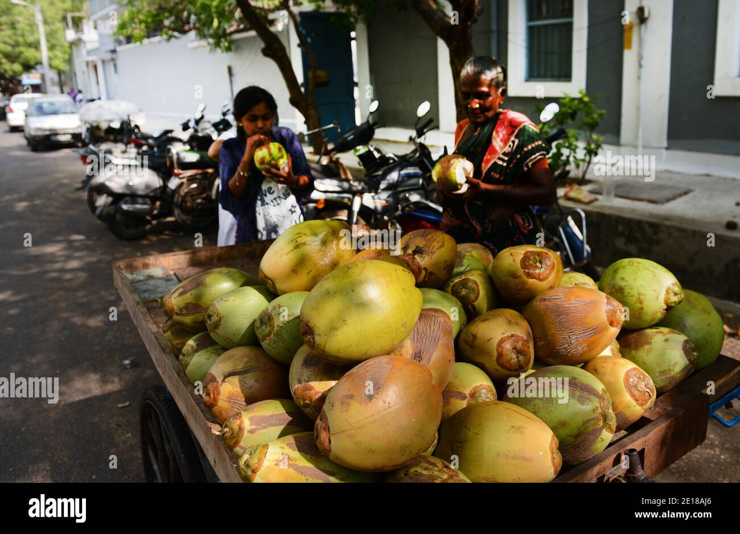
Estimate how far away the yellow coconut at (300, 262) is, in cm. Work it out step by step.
Endpoints: (266, 286), (346, 223)
Real size: about 32.9 cm
Apparent size = sqrt((346 - 266)^2 + (286 - 223)^2) = 102 px
Focal length: about 620 px
Depth = focal length * real size / apparent size = 620 * 32.9 / 102 = 200.0 cm
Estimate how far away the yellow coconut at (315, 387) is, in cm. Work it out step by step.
Endpoints: (345, 365), (310, 419)
Real size: about 16.0 cm
Apparent size = sqrt((345 - 310)^2 + (419 - 365)^2) = 64 px
Depth = focal length * real size / apparent size = 620 * 16.0 / 64 = 155.0 cm
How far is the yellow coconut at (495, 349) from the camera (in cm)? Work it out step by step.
Endpoints: (457, 344), (533, 344)
Real size: about 20.8 cm
Apparent size = 533 - 457 = 76 px
Depth = focal length * real size / apparent size = 620 * 20.8 / 76 = 169.7 cm
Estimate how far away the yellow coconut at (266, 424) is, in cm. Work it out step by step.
Endpoints: (222, 439), (302, 411)
Real size: about 21.4 cm
Apparent size = sqrt((302 - 222)^2 + (439 - 411)^2) = 85 px
Depth = focal length * real size / apparent size = 620 * 21.4 / 85 = 156.1 cm
